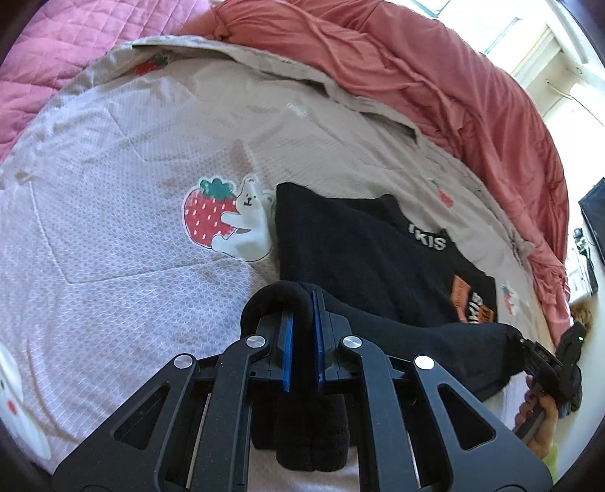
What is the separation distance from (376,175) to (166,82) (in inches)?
13.02

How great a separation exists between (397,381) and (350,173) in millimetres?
264

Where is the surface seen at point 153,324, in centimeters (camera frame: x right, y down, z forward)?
(-9.7, 5.4, 12.4)

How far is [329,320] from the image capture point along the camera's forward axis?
9.1 cm

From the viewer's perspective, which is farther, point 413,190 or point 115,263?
point 413,190

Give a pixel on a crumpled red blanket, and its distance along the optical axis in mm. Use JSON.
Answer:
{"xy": [435, 76], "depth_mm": 391}

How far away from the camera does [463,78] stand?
1.203 feet

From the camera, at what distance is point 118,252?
0.439 ft

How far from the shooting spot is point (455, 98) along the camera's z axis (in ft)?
1.376

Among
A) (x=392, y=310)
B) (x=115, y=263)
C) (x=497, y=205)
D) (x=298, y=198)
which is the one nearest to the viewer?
(x=115, y=263)

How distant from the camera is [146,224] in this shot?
156 millimetres

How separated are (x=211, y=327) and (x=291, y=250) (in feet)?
0.273

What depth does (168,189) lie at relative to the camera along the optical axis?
177mm

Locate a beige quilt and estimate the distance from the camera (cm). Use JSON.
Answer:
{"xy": [132, 170], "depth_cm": 16.7}

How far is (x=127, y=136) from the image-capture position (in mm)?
176

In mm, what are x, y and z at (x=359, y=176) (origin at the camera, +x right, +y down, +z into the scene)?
(75, -86, 291)

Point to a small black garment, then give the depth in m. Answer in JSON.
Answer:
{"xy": [363, 246], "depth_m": 0.197}

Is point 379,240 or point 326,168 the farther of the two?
point 326,168

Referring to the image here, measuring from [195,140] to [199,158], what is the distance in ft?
0.095

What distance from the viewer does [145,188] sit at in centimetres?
16.7
